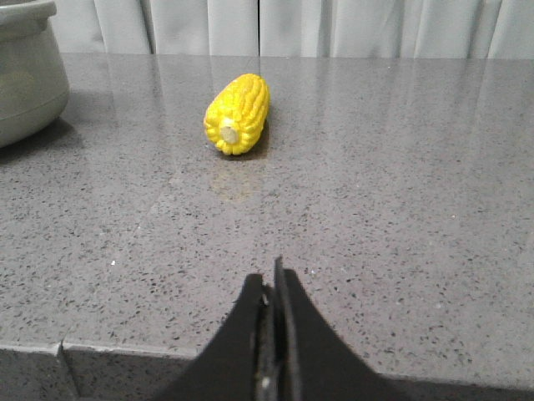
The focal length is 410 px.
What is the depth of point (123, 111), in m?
0.477
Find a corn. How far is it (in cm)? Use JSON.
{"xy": [238, 114], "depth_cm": 34.4}
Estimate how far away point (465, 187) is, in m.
0.313
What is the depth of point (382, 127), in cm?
42.6
